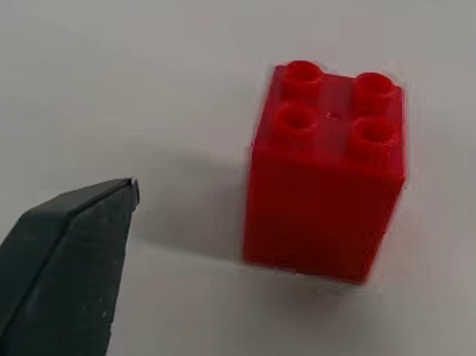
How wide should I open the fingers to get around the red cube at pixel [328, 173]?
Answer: 3.1 cm
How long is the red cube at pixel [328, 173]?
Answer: 4.9 cm
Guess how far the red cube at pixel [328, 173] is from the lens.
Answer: 10.7 cm
